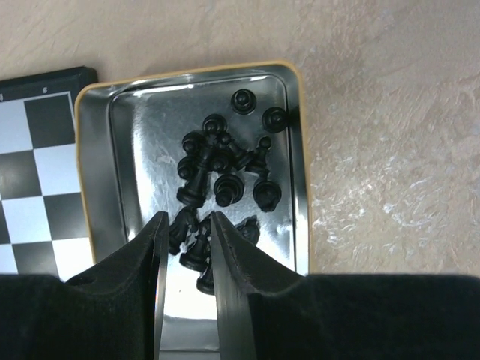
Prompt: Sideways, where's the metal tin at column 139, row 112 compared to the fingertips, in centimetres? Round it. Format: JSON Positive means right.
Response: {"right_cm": -3}

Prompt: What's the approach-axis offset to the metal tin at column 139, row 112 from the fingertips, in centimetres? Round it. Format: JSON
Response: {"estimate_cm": 9}

